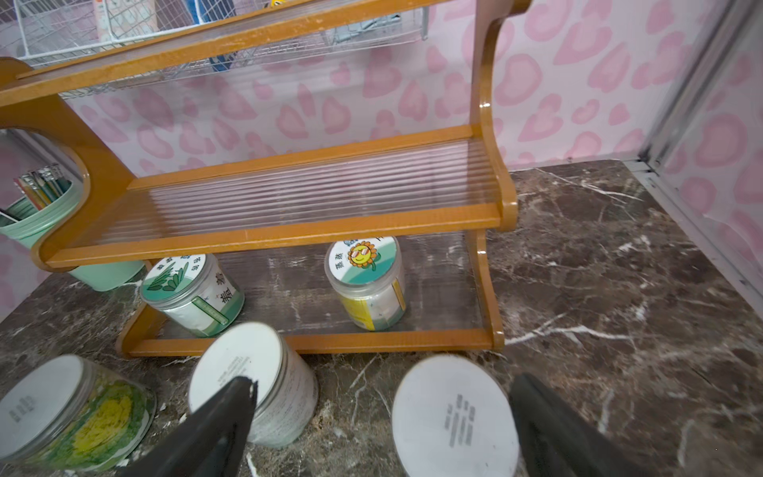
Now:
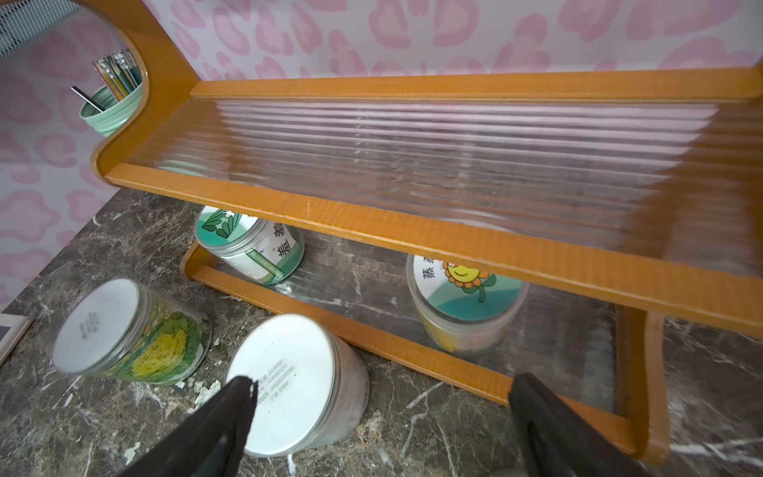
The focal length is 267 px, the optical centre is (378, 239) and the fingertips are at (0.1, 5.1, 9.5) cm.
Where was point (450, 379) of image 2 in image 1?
[376, 346]
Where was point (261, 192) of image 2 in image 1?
[206, 235]
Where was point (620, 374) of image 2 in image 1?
[481, 307]
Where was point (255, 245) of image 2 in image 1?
[200, 292]
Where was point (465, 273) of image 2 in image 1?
[362, 258]
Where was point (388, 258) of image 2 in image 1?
[319, 284]
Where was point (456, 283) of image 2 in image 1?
[358, 265]
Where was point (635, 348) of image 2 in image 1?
[478, 282]
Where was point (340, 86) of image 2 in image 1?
[260, 163]
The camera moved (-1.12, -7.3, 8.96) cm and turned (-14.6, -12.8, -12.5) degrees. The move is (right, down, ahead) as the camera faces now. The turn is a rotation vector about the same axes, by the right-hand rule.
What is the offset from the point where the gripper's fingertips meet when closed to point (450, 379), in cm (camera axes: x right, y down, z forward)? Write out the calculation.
Match in image 1: (376, 346)
Lens distortion: small
Without the rotation = (376, 346) rotated by (14.6, 12.8, 12.5) degrees = (420, 278)
Disparity in y = 278 − 379 = -101 px
Pixels from centre = 278 − 239 = 39 px
Depth = (focal length × move down − pixels from centre × move ahead) / disparity = (267 × (-7.3) − 39 × 8.96) / (-101) = (-1949.1 − 349.44) / (-101) = -2298.54 / (-101) = 22.8 cm
Right of the camera ≈ 6.1 cm
Down from the camera ≈ 11.1 cm
From the fingertips = (right, down, depth) − fingertips = (6.1, 11.1, 22.8) − (0.1, 5.1, 9.5) = (6.0, 6.0, 13.3) cm
Between the fingers? no
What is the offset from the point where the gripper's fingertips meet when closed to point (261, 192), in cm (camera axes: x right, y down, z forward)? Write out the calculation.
Match in image 1: (206, 235)
Lens distortion: small
Without the rotation = (206, 235) rotated by (14.6, 12.8, 12.5) degrees = (286, 140)
Disparity in y = 140 − 192 = -52 px
Pixels from centre = 140 − 239 = -99 px
Depth = (focal length × move down − pixels from centre × move ahead) / disparity = (267 × (-7.3) − (-99) × 8.96) / (-52) = (-1949.1 − (-887.04)) / (-52) = -1062.06 / (-52) = 20.4 cm
Right of the camera ≈ -9.0 cm
Down from the camera ≈ -3.4 cm
From the fingertips = (right, down, depth) − fingertips = (-9.0, -3.4, 20.4) − (0.1, 5.1, 9.5) = (-9.1, -8.5, 10.9) cm
Between the fingers? no
